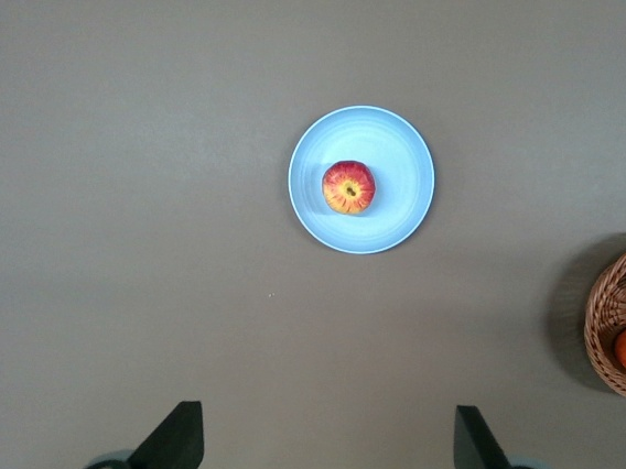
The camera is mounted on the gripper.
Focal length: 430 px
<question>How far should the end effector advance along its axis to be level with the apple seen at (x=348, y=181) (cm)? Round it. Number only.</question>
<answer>39</answer>
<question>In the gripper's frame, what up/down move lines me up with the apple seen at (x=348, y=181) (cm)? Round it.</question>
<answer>14 up</answer>
